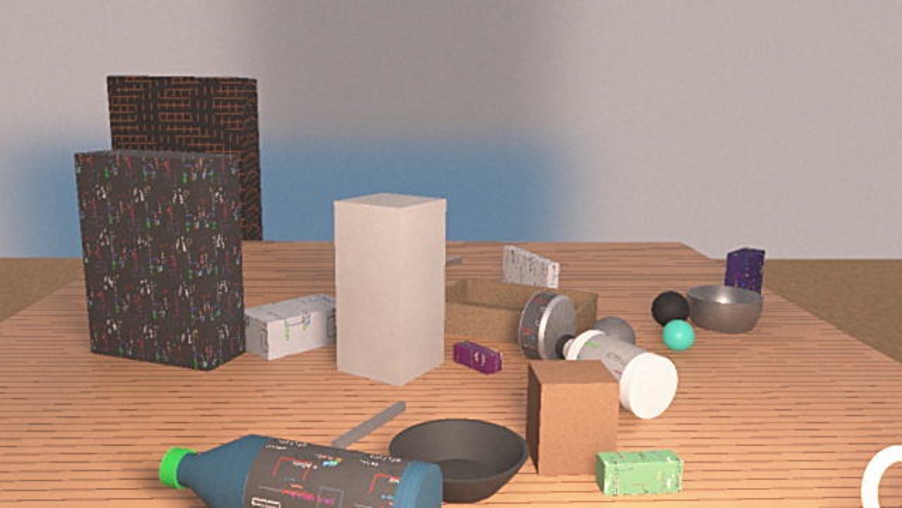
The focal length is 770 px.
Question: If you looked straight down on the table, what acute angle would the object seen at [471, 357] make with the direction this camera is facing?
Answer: About 41 degrees

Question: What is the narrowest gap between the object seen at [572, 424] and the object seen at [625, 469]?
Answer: About 13 mm

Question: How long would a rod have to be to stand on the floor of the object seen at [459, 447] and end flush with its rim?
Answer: About 27 mm

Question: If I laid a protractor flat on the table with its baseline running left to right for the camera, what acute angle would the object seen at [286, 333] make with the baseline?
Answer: About 44 degrees

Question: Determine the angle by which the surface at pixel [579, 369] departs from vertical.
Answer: About 90 degrees

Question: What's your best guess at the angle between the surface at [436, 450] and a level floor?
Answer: About 51 degrees

